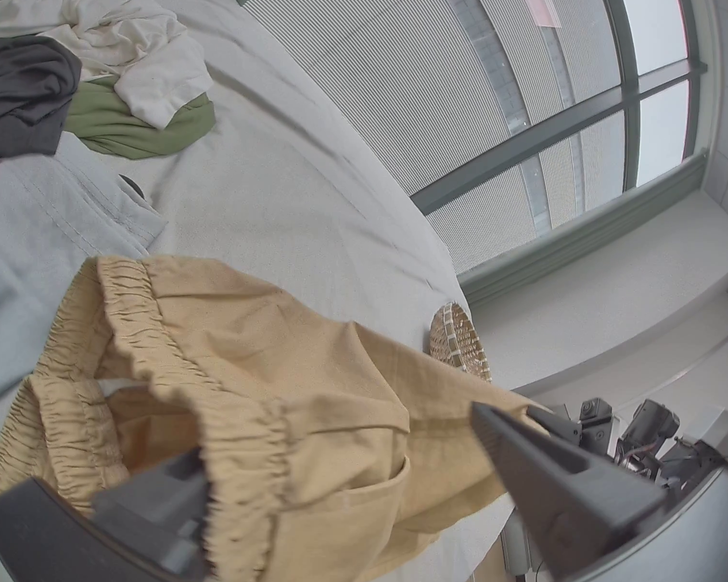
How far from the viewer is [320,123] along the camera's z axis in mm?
574

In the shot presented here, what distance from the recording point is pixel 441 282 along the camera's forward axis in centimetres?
95.4

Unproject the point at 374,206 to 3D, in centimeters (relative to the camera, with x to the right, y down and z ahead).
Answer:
(2.8, -23.1, 65.5)

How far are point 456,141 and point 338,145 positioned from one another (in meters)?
0.89

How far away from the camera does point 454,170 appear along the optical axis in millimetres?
1310

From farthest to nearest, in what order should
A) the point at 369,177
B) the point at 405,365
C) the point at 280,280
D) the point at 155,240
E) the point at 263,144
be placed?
the point at 369,177 > the point at 263,144 > the point at 280,280 > the point at 405,365 > the point at 155,240

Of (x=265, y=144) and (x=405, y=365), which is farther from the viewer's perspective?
(x=265, y=144)

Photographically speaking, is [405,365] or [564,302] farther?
[564,302]

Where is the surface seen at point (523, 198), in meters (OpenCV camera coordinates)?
(1.010, -0.580, 1.351)

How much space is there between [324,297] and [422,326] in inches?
12.26

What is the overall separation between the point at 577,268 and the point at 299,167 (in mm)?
2167

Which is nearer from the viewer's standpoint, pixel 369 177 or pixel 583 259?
pixel 369 177

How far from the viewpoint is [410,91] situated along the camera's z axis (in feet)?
3.10

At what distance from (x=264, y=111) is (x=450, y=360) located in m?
0.57

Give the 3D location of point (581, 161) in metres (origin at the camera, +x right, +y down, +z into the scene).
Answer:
(1.355, -0.800, 1.117)

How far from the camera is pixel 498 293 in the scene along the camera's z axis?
187.2cm

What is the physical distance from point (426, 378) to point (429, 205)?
1302 millimetres

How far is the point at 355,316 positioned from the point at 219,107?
37.2cm

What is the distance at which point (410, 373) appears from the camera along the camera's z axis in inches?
9.59

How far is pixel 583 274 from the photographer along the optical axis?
1.55 meters

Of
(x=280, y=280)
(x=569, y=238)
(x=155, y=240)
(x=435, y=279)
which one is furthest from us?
(x=569, y=238)

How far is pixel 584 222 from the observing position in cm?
136.7

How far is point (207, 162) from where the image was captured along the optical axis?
24.0cm
